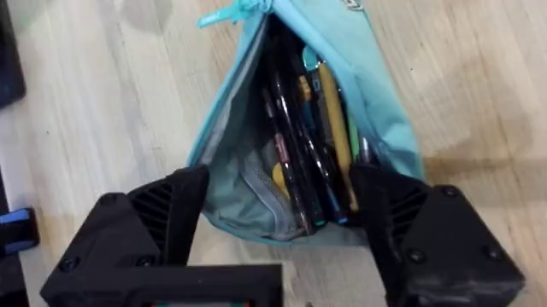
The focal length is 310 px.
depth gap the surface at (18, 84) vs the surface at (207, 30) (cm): 6.8
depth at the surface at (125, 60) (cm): 32.5
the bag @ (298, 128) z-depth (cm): 23.0
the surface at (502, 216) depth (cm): 22.3
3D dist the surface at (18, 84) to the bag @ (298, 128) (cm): 35.0
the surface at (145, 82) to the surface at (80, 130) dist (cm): 9.9
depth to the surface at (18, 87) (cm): 36.4
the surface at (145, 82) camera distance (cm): 31.7
